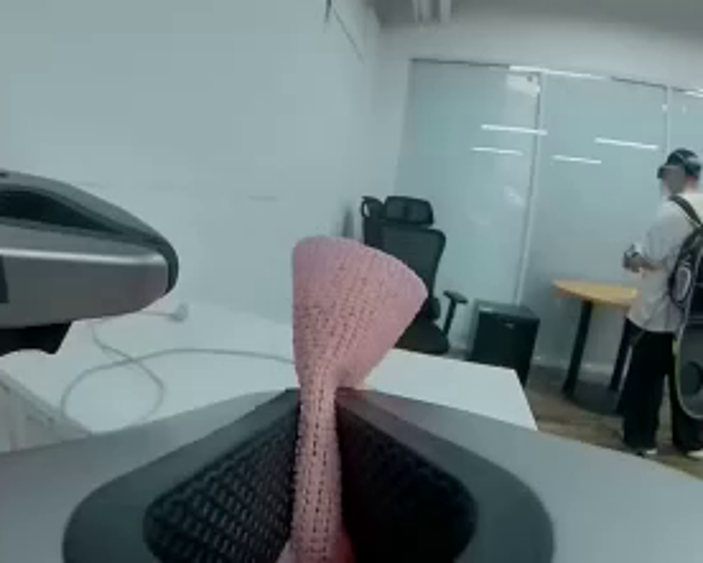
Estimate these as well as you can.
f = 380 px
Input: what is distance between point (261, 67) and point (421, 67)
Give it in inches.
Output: 83.9 in
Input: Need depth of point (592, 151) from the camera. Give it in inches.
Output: 108.5 in
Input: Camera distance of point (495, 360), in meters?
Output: 2.740 m
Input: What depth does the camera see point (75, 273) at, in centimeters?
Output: 11.8 cm
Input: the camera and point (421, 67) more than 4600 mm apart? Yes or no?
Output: no
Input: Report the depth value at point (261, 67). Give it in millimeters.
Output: 1267 mm
